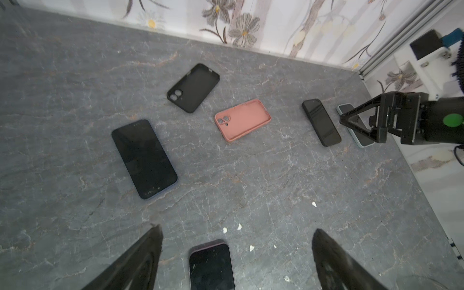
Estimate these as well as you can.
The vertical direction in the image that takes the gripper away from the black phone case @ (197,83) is down.
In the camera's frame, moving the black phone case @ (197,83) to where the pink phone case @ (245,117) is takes 128 mm to the right, 82 mm down and 1 mm forward.
